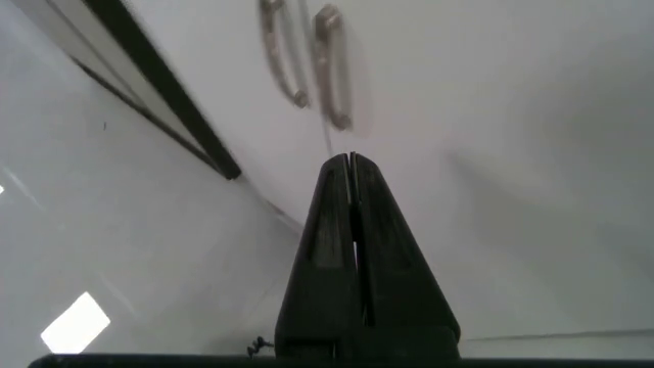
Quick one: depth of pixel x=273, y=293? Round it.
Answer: 88 cm
